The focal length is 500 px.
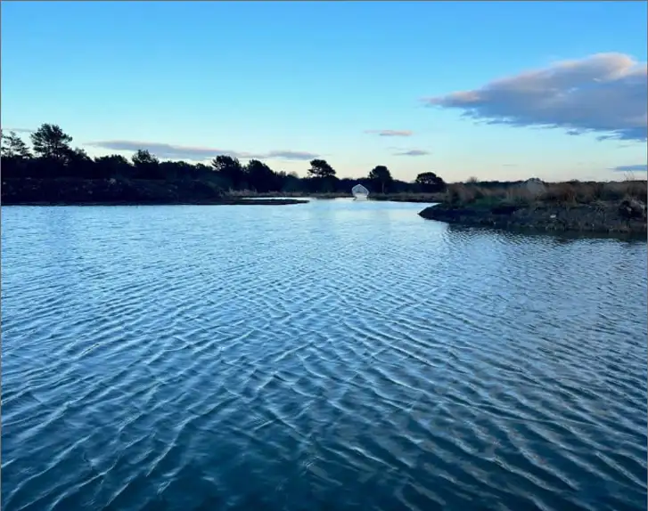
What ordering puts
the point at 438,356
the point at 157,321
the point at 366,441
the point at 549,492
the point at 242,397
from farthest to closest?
the point at 157,321, the point at 438,356, the point at 242,397, the point at 366,441, the point at 549,492

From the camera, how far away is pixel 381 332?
17.6 meters

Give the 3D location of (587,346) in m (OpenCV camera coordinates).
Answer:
(8.51, 2.95, 15.97)

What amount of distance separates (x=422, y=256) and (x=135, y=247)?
23114 mm

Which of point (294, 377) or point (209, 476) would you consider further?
point (294, 377)

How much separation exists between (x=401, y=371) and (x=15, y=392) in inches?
399

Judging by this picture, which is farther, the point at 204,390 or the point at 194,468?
the point at 204,390

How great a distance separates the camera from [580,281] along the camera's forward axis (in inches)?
1035

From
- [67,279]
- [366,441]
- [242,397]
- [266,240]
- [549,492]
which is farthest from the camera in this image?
[266,240]

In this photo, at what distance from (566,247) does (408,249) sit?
1263cm

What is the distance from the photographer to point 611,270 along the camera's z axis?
29.5 m

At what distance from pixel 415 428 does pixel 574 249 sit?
33400 mm

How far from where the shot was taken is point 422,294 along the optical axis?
77.7 feet

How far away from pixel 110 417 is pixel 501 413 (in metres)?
9.00

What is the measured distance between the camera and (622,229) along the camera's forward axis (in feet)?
168

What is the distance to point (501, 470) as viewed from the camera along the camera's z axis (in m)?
9.30

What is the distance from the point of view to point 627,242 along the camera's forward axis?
4344 centimetres

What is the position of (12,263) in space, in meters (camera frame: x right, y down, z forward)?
(-20.00, 0.49, 31.73)

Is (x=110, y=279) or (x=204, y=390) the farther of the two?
(x=110, y=279)

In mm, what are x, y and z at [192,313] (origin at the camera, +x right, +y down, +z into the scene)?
(-5264, 2346, 19891)

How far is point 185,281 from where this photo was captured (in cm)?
2653

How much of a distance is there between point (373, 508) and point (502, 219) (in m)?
59.0

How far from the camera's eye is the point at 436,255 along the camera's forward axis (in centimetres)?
3703
